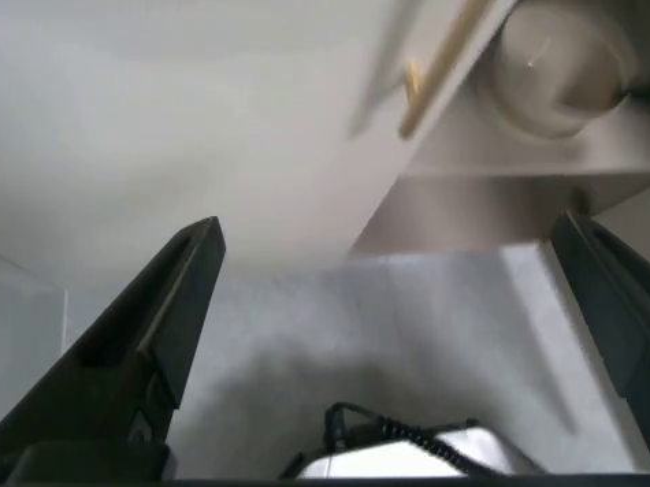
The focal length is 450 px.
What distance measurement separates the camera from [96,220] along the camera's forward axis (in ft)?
1.32

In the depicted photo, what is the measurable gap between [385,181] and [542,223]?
0.46 metres

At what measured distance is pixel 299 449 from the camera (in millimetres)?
713

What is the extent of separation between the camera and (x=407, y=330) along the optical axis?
0.78 metres

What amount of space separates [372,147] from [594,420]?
76.2cm

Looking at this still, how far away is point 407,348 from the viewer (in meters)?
0.78

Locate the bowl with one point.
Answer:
(557,66)

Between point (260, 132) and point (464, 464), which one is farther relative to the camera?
point (464, 464)

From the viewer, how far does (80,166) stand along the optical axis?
12.18 inches

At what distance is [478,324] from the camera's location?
805 millimetres

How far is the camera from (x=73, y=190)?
341 millimetres

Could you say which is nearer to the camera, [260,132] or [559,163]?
[260,132]

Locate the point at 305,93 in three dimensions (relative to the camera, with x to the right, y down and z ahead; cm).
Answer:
(-1.1, -8.8, 26.4)

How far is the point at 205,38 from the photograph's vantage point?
208 mm

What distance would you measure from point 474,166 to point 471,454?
13.26 inches

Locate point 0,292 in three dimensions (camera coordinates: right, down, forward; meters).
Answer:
(-0.367, 0.055, 0.527)

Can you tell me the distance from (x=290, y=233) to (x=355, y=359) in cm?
33.9

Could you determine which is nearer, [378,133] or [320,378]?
[378,133]
